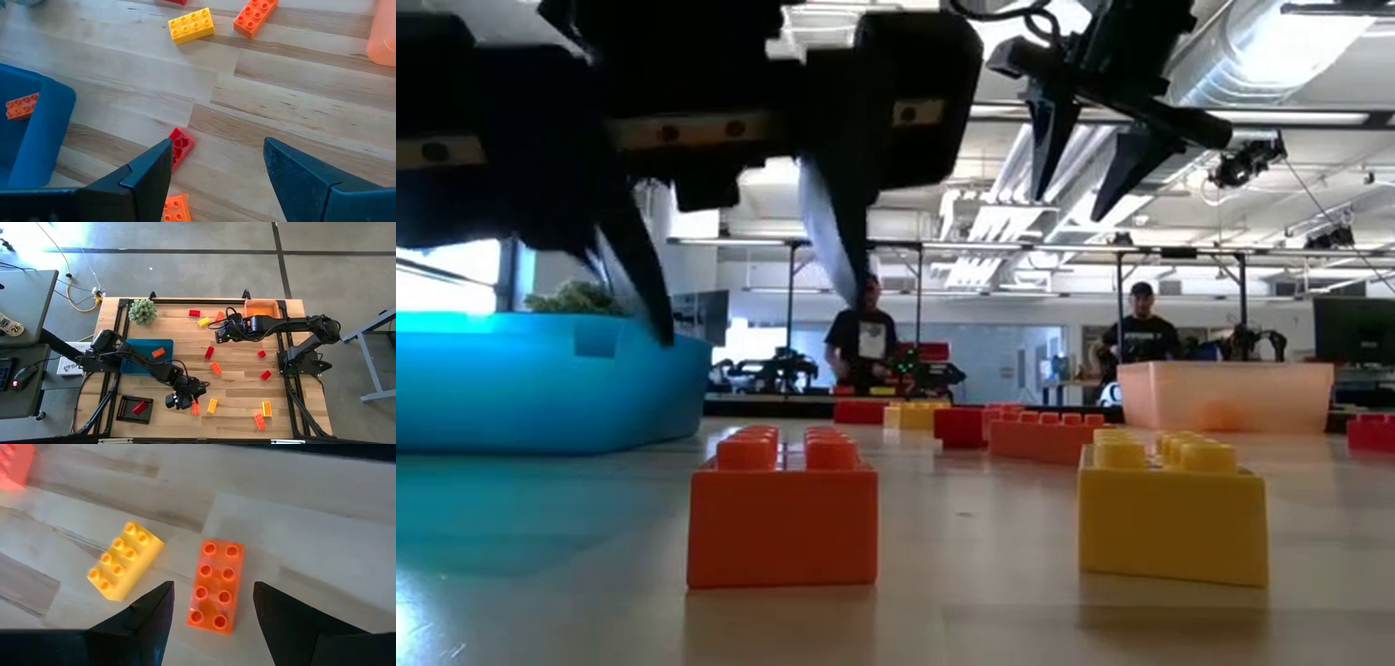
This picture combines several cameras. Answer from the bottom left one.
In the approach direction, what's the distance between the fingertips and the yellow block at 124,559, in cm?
Still 5.7 centimeters.

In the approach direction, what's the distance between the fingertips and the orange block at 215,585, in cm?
Still 2.8 centimeters.

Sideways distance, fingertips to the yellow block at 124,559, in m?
0.072 meters left to line up with the yellow block at 124,559.

